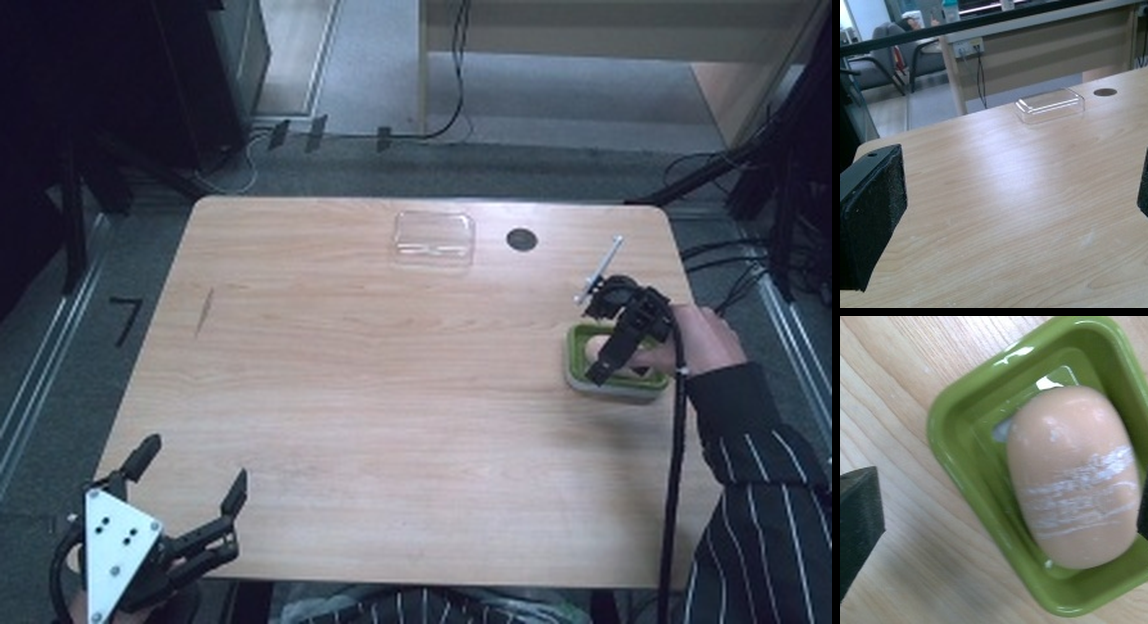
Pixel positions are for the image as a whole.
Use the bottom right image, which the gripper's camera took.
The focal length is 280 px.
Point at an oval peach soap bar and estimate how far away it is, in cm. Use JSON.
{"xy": [1072, 475], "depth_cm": 11.8}
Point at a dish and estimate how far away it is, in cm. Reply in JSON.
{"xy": [980, 483], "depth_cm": 12.7}
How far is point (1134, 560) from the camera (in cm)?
13.9
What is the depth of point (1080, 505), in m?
0.122
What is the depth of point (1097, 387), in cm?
14.0
